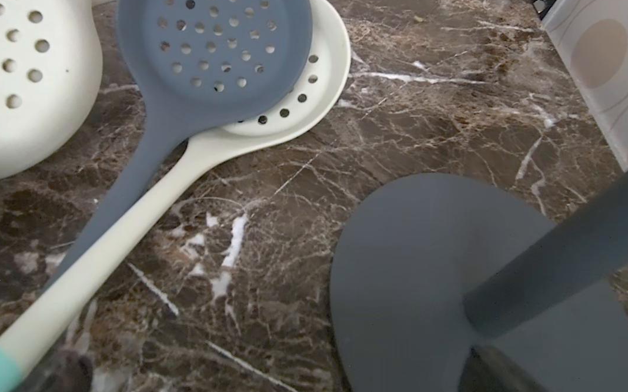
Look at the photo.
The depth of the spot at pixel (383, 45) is 28 centimetres.
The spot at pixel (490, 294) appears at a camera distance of 18 centimetres.
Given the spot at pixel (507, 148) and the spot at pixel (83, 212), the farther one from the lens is the spot at pixel (507, 148).
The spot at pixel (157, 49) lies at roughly 19 centimetres from the camera.
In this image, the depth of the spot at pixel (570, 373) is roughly 19 centimetres.
